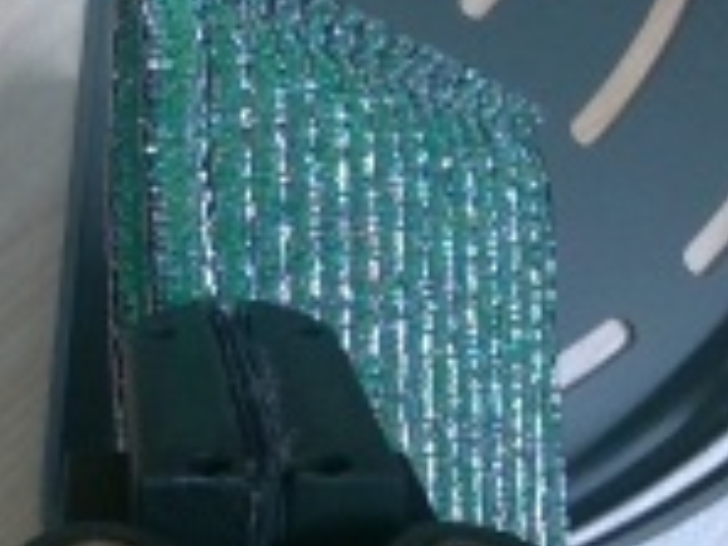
Query: the camera and the point at (700, 7) more than 5.8 inches apart? Answer in JSON.
Result: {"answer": true}
Query: the camera and the point at (204, 91) more than 2 inches apart? Answer in JSON.
Result: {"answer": true}
Query: the camera and the point at (622, 115) more than 5 inches apart? Answer in JSON.
Result: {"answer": true}
Query: the camera and the point at (568, 356) more than 17 inches apart? Answer in JSON.
Result: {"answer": false}
Query: the camera and the point at (558, 159) more than 6 inches apart? Answer in JSON.
Result: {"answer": true}
Query: the camera and the point at (715, 479) more than 20 inches apart? Answer in JSON.
Result: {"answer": false}
Query: what depth is the point at (494, 371) at
Use inches. Round it. Answer in JSON.
Result: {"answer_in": 7}
Query: Let me check the distance from the point at (494, 371) to the point at (622, 115). Use inches. Round it. Answer in JSON.
Result: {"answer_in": 5}
